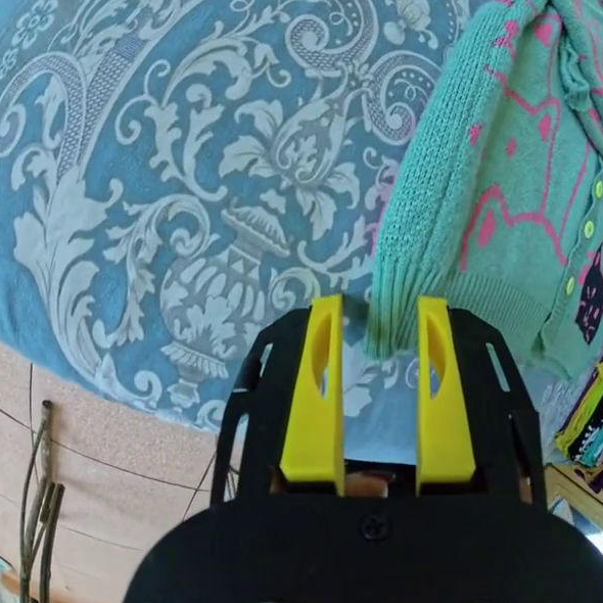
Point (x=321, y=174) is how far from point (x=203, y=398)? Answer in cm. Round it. 19 cm
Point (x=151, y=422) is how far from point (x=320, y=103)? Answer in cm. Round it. 107 cm
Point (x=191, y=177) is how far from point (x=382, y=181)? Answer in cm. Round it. 14 cm
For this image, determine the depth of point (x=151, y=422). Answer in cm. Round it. 91 cm
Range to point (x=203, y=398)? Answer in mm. 221 mm
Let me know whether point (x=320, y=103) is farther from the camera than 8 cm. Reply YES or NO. YES
